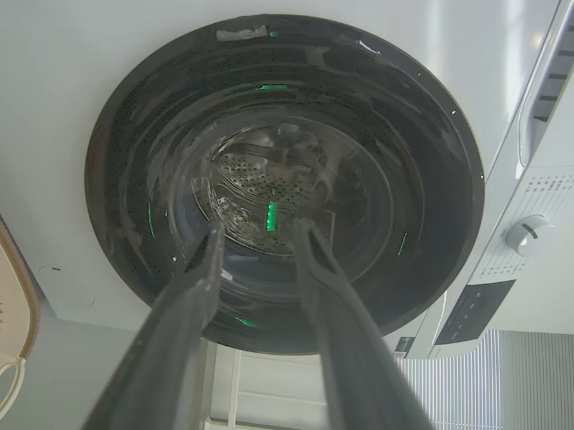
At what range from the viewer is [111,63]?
1.117 feet

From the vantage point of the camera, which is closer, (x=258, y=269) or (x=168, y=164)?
(x=168, y=164)

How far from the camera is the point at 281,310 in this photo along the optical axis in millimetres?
517

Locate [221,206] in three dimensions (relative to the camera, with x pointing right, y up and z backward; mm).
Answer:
(-100, 14, -479)

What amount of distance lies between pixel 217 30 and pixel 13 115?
1.027 feet

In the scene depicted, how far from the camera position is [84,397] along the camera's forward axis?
72.8 cm

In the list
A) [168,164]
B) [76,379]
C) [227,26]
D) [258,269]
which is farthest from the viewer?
[76,379]

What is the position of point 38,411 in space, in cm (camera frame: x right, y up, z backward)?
(-49.5, -39.3, -58.3)

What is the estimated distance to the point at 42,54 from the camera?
1.121 ft

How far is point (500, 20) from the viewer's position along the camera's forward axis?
30.0cm

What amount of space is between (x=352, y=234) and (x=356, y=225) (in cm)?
1.7

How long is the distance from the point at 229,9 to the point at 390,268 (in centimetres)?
37.1

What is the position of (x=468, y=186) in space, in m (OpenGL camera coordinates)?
(0.206, 0.032, -0.371)

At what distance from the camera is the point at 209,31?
302mm

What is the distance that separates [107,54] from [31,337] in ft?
1.328

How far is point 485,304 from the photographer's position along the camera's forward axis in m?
0.565

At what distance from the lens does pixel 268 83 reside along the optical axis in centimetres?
32.4

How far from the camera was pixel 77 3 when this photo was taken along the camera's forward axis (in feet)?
1.020

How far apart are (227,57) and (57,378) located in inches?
29.41

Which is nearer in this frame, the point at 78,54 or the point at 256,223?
the point at 78,54

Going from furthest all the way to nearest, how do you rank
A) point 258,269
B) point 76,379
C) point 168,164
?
1. point 76,379
2. point 258,269
3. point 168,164

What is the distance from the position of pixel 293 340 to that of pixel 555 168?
0.423 metres

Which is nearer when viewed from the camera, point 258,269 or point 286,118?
point 286,118
